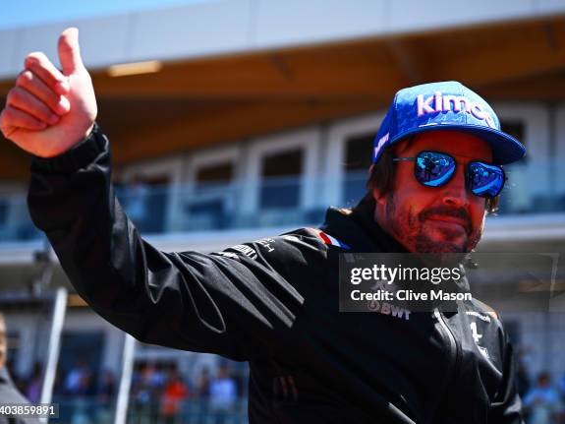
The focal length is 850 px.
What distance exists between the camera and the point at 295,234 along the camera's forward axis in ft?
8.21

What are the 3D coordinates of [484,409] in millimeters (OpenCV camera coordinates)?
(586, 572, 2461)

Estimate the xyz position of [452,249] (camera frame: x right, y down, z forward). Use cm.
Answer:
(49, 11, 244)

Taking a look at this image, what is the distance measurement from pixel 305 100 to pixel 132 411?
12.1 m

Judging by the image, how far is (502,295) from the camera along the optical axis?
3.13 m

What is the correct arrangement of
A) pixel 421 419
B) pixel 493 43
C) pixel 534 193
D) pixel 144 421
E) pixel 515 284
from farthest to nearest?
pixel 493 43
pixel 534 193
pixel 144 421
pixel 515 284
pixel 421 419

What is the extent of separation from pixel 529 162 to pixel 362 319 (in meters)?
12.9

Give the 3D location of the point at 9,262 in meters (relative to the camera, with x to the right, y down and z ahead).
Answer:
(-6.09, 1.12, 18.99)

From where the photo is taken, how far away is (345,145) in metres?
19.9

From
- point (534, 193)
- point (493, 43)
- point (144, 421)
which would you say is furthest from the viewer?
point (493, 43)

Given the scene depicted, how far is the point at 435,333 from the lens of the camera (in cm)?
237

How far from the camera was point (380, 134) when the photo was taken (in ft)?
9.03

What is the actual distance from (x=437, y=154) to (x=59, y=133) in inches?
48.6

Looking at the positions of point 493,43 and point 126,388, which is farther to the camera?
point 493,43

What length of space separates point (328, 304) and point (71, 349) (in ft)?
55.9

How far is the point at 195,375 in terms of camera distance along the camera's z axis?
42.6ft

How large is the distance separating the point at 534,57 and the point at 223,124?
7876 mm

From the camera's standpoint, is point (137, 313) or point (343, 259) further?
point (343, 259)

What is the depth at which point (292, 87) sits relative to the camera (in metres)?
19.3

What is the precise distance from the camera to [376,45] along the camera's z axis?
17822 millimetres

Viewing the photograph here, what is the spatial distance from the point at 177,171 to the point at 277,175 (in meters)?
3.16

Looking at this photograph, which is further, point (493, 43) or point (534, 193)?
point (493, 43)

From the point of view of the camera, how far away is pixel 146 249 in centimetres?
199
